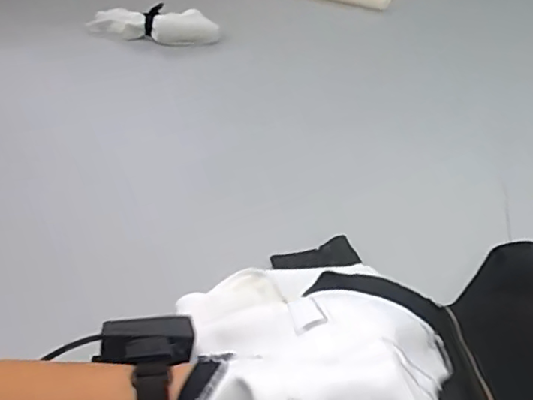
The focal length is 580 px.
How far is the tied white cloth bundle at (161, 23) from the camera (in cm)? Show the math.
Opposite edges: (94, 16), (221, 32)
Physical size ≈ 23.6 cm
Size in the image = √((221 - 94)² + (32 - 16)²) = 128 px
Distance from the camera = focal length · physical size / size in the image = 580 · 23.6 / 128 = 106.9 cm
